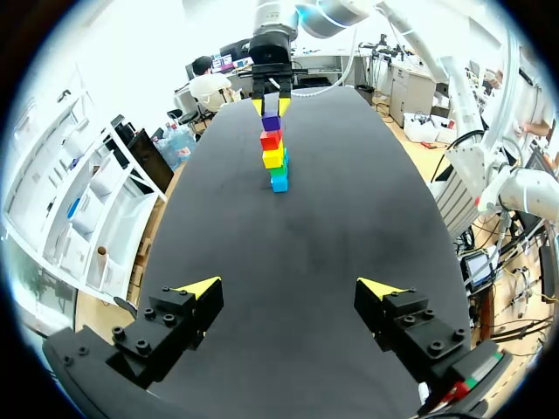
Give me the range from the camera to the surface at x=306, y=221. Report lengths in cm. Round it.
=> 35 cm
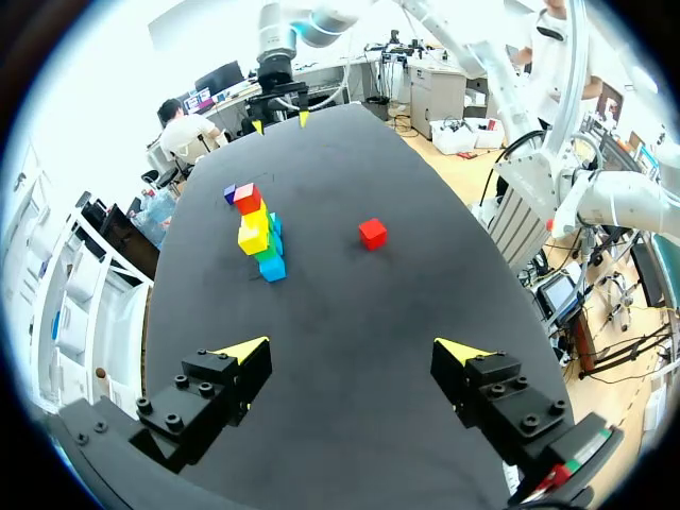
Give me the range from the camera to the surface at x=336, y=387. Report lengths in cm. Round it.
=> 24 cm
